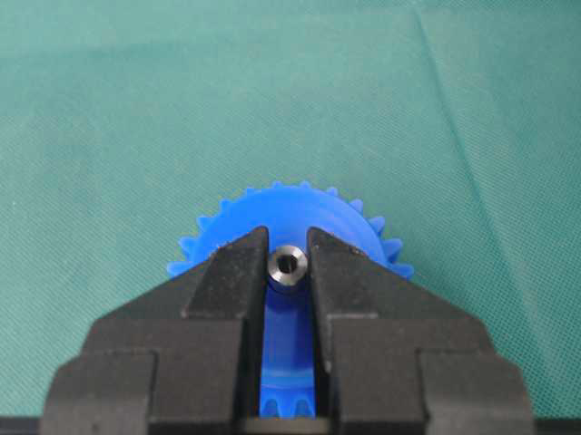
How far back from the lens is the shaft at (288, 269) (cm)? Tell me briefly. Approximately 15.3 centimeters.
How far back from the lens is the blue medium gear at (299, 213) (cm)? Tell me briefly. Approximately 18.2 centimeters.
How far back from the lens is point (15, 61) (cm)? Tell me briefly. Approximately 27.1 centimeters.
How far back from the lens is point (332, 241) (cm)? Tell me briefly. Approximately 13.8 centimeters.
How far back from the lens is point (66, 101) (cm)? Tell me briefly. Approximately 26.0 centimeters.
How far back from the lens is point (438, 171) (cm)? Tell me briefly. Approximately 23.9 centimeters.
